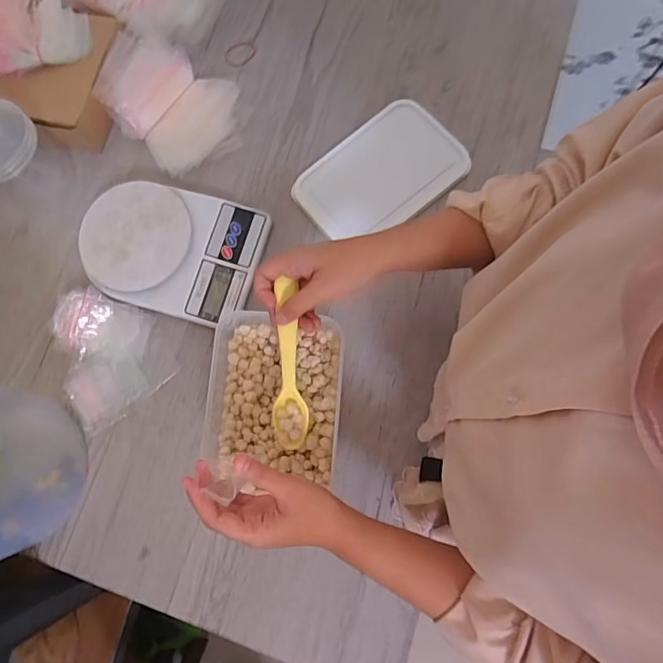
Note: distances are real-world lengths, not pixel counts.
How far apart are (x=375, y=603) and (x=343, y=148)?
1.643 feet

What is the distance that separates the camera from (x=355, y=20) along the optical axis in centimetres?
61.2

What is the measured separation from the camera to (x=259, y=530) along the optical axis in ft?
1.093

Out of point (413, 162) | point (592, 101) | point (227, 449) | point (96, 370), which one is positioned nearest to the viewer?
point (227, 449)

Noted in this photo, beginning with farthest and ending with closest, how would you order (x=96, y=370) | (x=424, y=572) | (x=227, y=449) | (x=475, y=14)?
1. (x=475, y=14)
2. (x=96, y=370)
3. (x=227, y=449)
4. (x=424, y=572)

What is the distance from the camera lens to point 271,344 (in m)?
0.470

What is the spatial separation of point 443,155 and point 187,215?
308mm

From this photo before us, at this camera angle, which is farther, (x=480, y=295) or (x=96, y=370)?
(x=96, y=370)

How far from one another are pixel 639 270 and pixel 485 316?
97 mm

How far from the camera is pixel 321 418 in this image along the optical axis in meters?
0.446

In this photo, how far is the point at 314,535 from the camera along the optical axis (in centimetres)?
34.6

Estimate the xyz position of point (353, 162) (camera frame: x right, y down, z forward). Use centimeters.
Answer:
(2.2, -19.6, 56.3)

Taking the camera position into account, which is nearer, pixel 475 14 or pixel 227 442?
pixel 227 442

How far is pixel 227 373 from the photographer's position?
1.547 ft

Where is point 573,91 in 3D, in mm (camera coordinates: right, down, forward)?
(521, -518, 1105)

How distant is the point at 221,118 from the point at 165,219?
6.04 inches

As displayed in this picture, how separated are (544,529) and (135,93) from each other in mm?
620

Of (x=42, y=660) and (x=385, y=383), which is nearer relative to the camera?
(x=385, y=383)

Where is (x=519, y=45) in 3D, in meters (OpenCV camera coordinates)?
(0.228, -0.352, 0.625)

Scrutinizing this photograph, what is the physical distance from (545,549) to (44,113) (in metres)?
0.674

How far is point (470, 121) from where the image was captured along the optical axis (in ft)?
1.928

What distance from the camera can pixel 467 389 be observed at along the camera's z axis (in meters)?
0.330

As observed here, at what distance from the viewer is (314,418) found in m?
0.450
